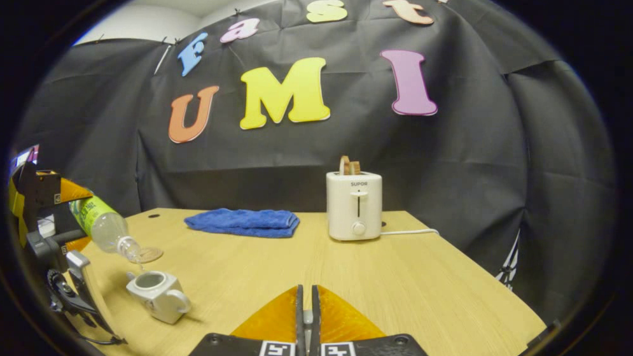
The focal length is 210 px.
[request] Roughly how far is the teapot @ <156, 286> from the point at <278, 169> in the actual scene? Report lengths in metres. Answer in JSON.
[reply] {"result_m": 0.595}
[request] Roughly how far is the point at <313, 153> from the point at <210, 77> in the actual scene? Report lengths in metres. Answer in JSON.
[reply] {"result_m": 0.713}
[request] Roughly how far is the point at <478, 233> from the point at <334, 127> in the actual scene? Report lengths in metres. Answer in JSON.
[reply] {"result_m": 0.670}
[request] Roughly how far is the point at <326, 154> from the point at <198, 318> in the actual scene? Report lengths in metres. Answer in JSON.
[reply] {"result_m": 0.611}
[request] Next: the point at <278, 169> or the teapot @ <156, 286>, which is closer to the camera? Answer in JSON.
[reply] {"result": "teapot @ <156, 286>"}
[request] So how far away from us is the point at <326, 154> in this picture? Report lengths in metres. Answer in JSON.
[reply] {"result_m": 0.670}
